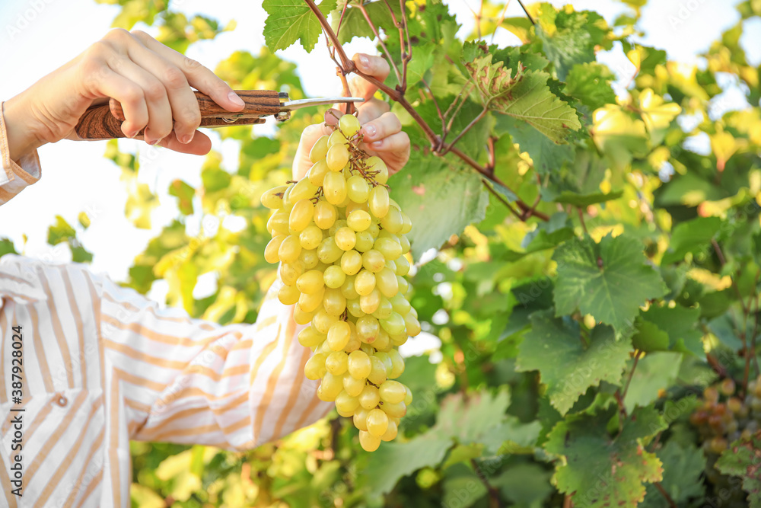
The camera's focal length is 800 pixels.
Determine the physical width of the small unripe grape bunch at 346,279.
10.3 centimeters
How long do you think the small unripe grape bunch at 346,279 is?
24.7 centimeters
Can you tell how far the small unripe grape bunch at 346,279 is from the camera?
62.1 centimeters
